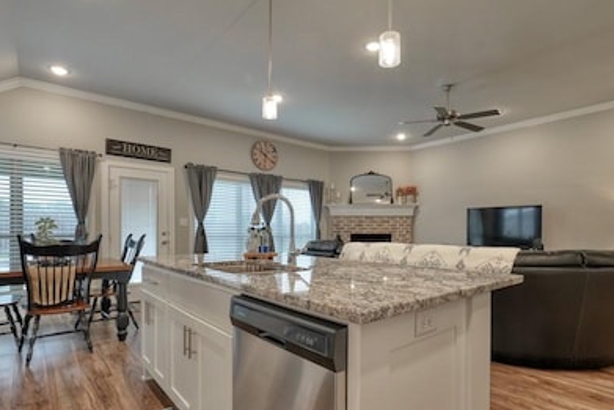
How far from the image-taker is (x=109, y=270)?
3289mm

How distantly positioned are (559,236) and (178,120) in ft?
19.9

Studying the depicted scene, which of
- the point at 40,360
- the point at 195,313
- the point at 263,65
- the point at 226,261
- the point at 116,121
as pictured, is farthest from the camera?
the point at 116,121

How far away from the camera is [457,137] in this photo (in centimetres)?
660

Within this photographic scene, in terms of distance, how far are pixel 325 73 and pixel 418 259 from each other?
2.35 metres

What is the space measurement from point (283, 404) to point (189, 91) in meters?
4.42

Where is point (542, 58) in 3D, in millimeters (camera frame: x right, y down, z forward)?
(2446, -1482, 3726)

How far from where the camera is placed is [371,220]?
7118mm

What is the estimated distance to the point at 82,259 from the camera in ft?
10.9

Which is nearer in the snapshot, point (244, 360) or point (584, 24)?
point (244, 360)

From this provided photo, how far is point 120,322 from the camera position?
3458 millimetres

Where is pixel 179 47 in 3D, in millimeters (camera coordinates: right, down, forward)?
(-1204, -1481, 3663)

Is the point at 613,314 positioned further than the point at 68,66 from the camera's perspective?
No

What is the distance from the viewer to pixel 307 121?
19.4ft

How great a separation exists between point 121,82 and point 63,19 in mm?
1290

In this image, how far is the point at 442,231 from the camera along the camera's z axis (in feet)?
22.1

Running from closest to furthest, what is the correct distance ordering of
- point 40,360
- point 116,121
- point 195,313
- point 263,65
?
point 195,313, point 40,360, point 263,65, point 116,121

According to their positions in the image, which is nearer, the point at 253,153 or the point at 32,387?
the point at 32,387

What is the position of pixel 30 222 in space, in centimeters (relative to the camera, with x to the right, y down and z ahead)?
(-328, 24, 446)

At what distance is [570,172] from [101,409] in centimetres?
633

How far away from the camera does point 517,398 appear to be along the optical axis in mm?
2219

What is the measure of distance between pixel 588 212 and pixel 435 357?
541 cm

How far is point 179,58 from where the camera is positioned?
12.7 feet
